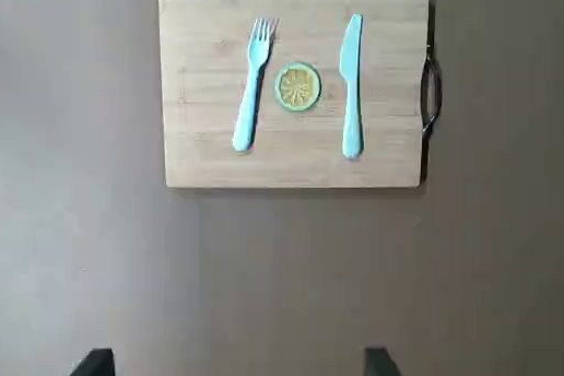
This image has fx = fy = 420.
<question>how far do my fingers have to go to hit the board located at (x=297, y=164), each way
I need it in cm.</question>
<answer>4.8 cm to the right, 6.0 cm up and 40.5 cm forward to reach the board located at (x=297, y=164).</answer>
